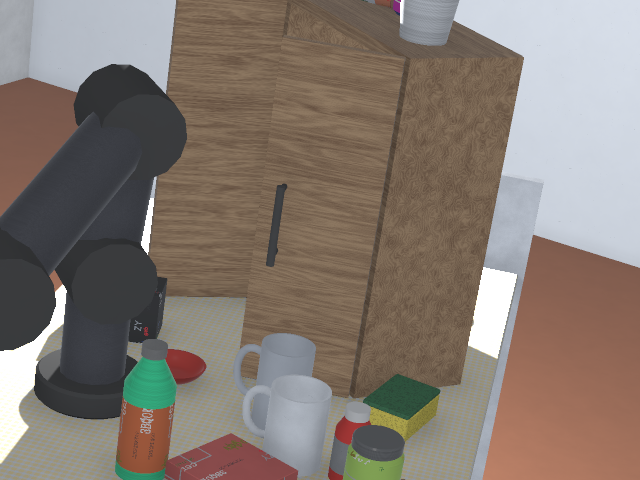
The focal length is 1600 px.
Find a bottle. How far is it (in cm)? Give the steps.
Position in the image: (146, 416)
Edges: (121, 407), (173, 413)
Size in pixels = √((173 - 121)² + (413 - 407)²) = 52 px
True size ≈ 6.0 cm
Distance = focal length × true size / size in pixels = 1600 × 6.0 / 52 = 184.6 cm
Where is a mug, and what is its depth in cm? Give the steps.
Position in the image: (293, 420)
Edges: (277, 458), (291, 375)
Size in pixels = √((291 - 277)² + (458 - 375)²) = 84 px
True size ≈ 10.5 cm
Distance = focal length × true size / size in pixels = 1600 × 10.5 / 84 = 200.0 cm
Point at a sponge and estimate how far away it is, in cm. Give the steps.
Position in the image: (403, 405)
Edges: (385, 383), (422, 426)
Size in pixels = √((422 - 385)² + (426 - 383)²) = 57 px
True size ≈ 7.6 cm
Distance = focal length × true size / size in pixels = 1600 × 7.6 / 57 = 213.3 cm
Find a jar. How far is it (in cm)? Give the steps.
Position in the image: (375, 454)
Edges: (347, 452), (402, 452)
Size in pixels = 402 - 347 = 55 px
True size ≈ 6.2 cm
Distance = focal length × true size / size in pixels = 1600 × 6.2 / 55 = 180.4 cm
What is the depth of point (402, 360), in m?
2.181
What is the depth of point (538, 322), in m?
4.246
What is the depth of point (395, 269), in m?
2.112
